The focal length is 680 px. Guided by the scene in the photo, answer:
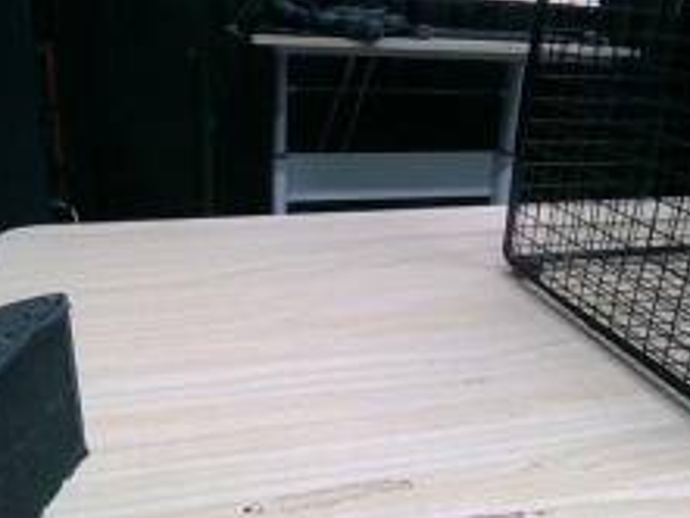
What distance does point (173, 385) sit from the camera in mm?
294

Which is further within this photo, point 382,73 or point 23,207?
point 382,73

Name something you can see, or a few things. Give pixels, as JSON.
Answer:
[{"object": "basket", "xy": [685, 179]}]

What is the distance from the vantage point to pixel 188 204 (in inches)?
69.02

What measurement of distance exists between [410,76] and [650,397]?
184.8cm

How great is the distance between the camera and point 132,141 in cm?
166.9

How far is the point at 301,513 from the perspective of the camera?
22.1 cm

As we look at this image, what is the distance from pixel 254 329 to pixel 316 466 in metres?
0.118

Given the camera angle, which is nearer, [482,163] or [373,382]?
[373,382]

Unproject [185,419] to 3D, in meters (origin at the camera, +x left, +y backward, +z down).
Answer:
(0.063, -0.269, 0.064)

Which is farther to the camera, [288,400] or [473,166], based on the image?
[473,166]

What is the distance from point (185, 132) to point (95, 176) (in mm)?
248

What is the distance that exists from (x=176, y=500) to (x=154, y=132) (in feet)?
5.114

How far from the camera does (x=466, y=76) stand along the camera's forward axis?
6.835 feet

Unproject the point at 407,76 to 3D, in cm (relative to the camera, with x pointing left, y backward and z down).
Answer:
(-18.7, -203.9, -54.6)

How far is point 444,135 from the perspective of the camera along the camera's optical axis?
2.132 meters

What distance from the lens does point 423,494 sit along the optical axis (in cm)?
23.2

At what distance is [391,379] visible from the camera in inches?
12.07
